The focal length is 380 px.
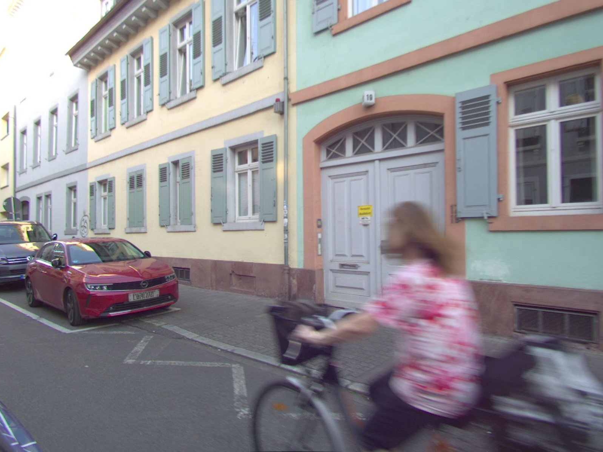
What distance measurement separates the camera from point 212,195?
919cm

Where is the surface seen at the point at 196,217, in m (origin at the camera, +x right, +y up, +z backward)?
(-2.73, 0.22, -9.75)

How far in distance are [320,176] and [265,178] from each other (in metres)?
1.32

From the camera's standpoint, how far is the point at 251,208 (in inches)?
342

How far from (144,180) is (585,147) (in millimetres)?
12087

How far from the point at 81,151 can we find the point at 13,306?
874cm

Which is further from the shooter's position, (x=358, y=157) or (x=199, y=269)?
(x=199, y=269)

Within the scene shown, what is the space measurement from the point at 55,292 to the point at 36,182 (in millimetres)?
16208

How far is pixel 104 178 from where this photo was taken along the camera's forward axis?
13731 mm

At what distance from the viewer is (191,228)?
32.5ft

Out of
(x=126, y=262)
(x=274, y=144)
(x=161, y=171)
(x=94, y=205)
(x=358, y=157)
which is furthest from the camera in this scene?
(x=94, y=205)

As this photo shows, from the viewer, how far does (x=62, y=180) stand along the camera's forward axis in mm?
16735

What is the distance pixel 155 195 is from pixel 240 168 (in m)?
3.75

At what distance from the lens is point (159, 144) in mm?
11153

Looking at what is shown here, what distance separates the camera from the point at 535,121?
498cm

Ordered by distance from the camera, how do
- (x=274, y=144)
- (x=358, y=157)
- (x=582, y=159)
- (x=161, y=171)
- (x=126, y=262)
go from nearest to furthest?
(x=358, y=157) < (x=126, y=262) < (x=274, y=144) < (x=582, y=159) < (x=161, y=171)

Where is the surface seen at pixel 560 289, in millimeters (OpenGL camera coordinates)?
(3153, -750, -4633)

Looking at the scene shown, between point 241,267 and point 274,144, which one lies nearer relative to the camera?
point 274,144

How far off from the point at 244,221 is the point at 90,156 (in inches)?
374

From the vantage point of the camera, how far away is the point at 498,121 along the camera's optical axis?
202 inches

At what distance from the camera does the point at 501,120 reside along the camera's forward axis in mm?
5101

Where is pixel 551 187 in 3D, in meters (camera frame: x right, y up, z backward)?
(3.18, 0.47, -4.83)
